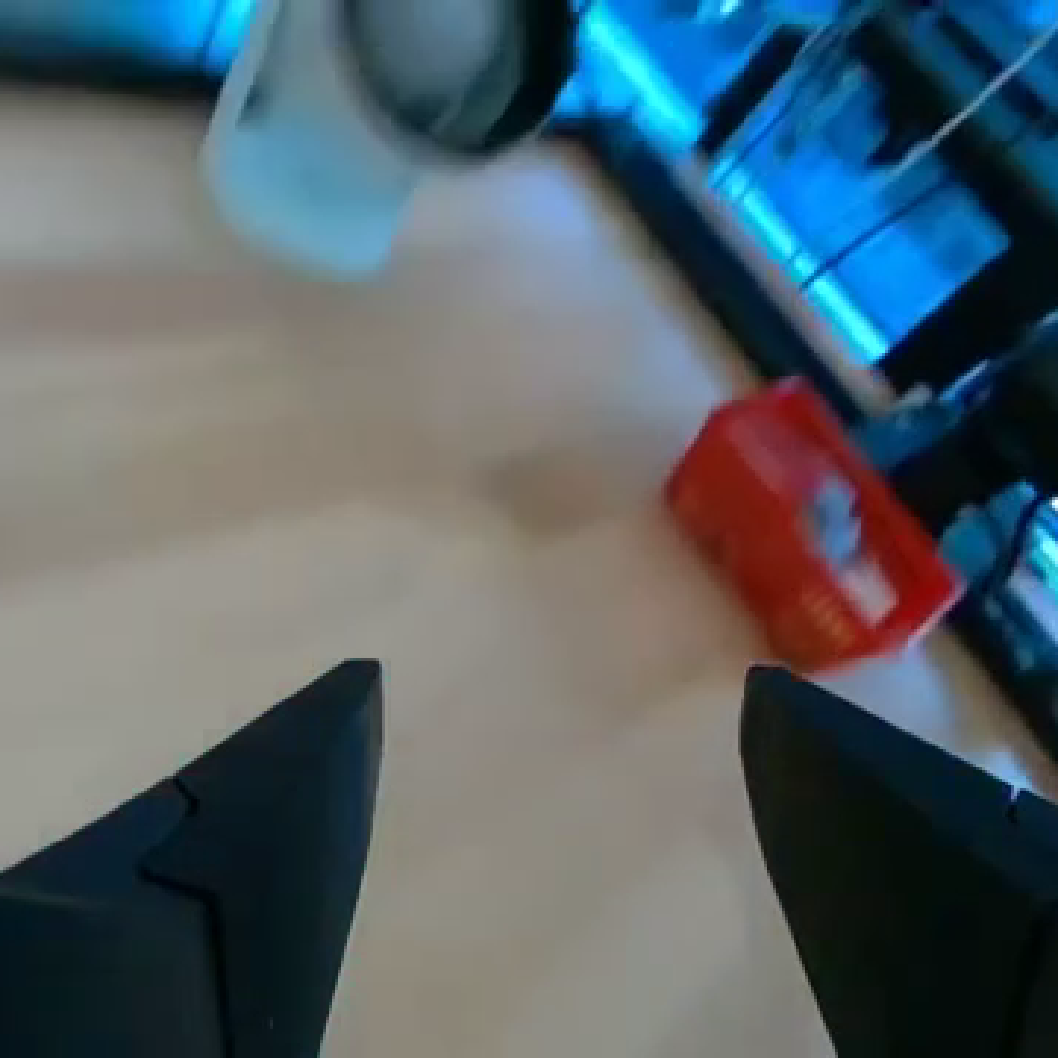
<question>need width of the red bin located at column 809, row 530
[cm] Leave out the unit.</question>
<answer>14.8</answer>
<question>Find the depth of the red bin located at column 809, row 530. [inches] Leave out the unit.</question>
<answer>18.7</answer>
